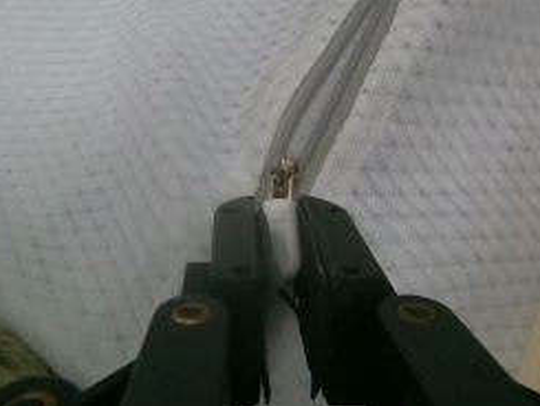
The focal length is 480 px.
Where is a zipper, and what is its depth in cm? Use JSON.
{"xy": [318, 109], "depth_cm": 12.6}
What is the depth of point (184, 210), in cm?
13.2
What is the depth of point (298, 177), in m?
0.119
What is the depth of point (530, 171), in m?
0.126
